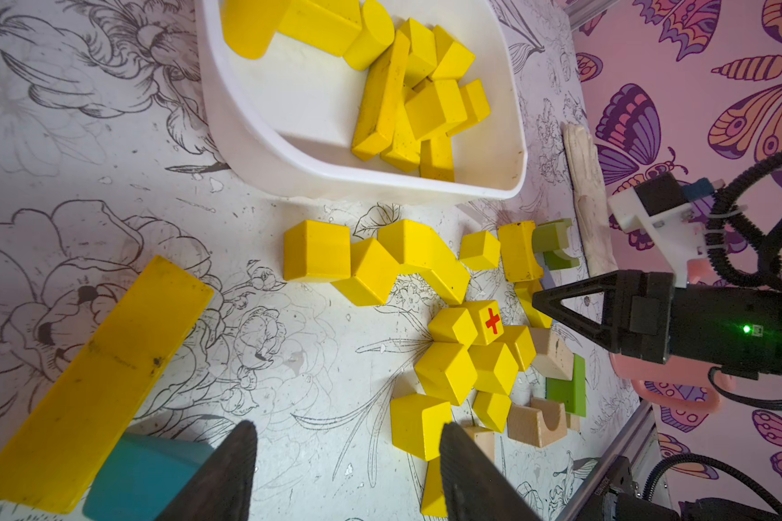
Relative to the gripper, is the long yellow plank at 95,381 on the left? True or false?
True

depth of the long yellow plank at 95,381
Give it in cm. Roughly is fine. Tell me briefly.
Depth: 12 centimeters.

fingers -> the teal block at 143,470: lateral, vertical, depth in cm? Roughly is fine. Tell me briefly.
Travel 8 centimeters to the left, 4 centimeters down and 1 centimeter forward.

